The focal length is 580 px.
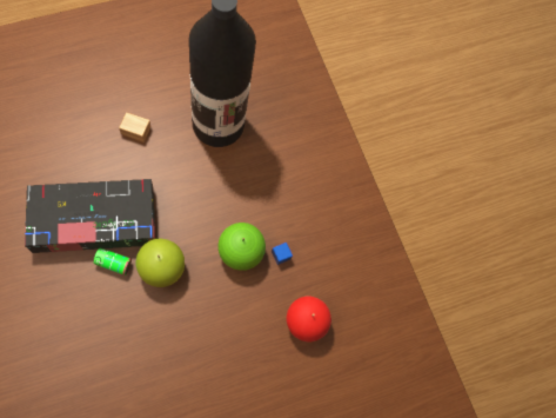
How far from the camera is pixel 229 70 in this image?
2.448 feet

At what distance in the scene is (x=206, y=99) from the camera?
82.2 cm

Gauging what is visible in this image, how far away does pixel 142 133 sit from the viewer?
3.040 ft

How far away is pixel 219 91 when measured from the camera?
79.3 cm

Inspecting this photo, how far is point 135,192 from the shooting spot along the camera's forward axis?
2.868 ft

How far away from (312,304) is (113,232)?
12.14 inches

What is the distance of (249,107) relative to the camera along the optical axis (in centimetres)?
99.2

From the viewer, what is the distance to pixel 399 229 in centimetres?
193.2

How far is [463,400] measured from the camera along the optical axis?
0.875m

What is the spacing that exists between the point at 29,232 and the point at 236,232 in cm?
30.2

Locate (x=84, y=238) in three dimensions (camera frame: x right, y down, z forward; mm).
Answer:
(-284, 43, 842)

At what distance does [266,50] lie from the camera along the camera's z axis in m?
1.033

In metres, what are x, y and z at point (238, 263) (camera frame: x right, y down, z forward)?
(-0.058, 0.079, 0.850)

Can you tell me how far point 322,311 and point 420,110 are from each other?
4.647 feet

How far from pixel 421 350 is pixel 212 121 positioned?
466 mm

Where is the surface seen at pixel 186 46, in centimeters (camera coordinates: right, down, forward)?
(-16.1, -28.5, 101.7)
